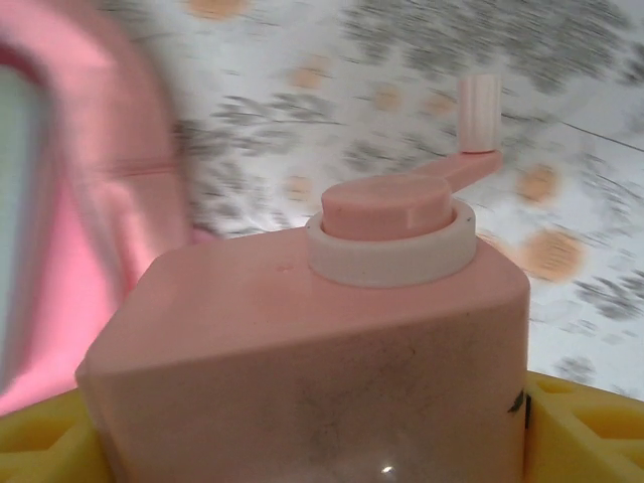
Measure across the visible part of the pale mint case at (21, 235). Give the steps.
Physical span ~ 14.8 cm
Endpoints: (21, 75), (21, 361)
Span in pixels = 361 - 75 = 286 px
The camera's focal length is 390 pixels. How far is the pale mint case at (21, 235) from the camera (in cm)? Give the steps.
Depth = focal length * physical span / span in pixels = 390 * 14.8 / 286 = 20.2 cm
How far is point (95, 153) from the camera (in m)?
0.182
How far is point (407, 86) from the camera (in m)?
0.214
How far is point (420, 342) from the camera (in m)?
0.068
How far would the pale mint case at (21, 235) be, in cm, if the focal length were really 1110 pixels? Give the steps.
Depth = focal length * physical span / span in pixels = 1110 * 14.8 / 286 = 57.4 cm
